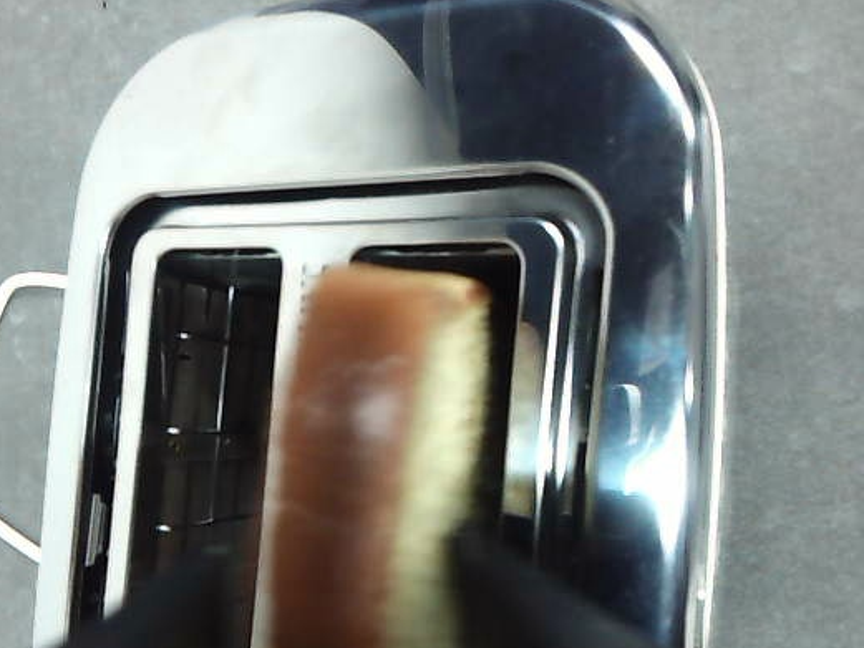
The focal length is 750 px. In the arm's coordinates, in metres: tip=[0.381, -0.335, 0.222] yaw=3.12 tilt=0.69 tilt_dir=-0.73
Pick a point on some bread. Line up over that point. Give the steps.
Bread: at (375, 494)
Where the gripper would land: (345, 547)
Error right in the image ≈ 0.006 m
Error up in the image ≈ 0.010 m
Image right, in the arm's axes = (cos(yaw), sin(yaw)) = (cos(3.12), sin(3.12)) = (-1.000, 0.022)
Image up, in the arm's axes = (-sin(yaw), cos(yaw)) = (-0.022, -1.000)
Move = error right * image right + error up * image up = 0.006 * (-1.000, 0.022) + 0.010 * (-0.022, -1.000) = (-0.006, -0.010) m
Target = tip + move = (0.381, -0.335) + (-0.006, -0.010) = (0.375, -0.345) m
Distance to move = sqrt((-0.006)^2 + (-0.010)^2) = 0.012 m
Lined up before the move (within 0.02 m)? 0.012 < 0.02, so yes
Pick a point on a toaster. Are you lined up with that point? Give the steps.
Toaster: at (664, 328)
Where the gripper would land: (345, 547)
Error right in the image ≈ 0.049 m
Error up in the image ≈ 0.038 m
Image right, in the arm's axes = (cos(yaw), sin(yaw)) = (cos(3.12), sin(3.12)) = (-1.000, 0.022)
Image up, in the arm's axes = (-sin(yaw), cos(yaw)) = (-0.022, -1.000)
Move = error right * image right + error up * image up = 0.049 * (-1.000, 0.022) + 0.038 * (-0.022, -1.000) = (-0.050, -0.037) m
Target = tip + move = (0.381, -0.335) + (-0.050, -0.037) = (0.331, -0.372) m
Distance to move = sqrt((-0.050)^2 + (-0.037)^2) = 0.062 m
Lined up (within 0.02 m)? 0.062 >= 0.02, so no
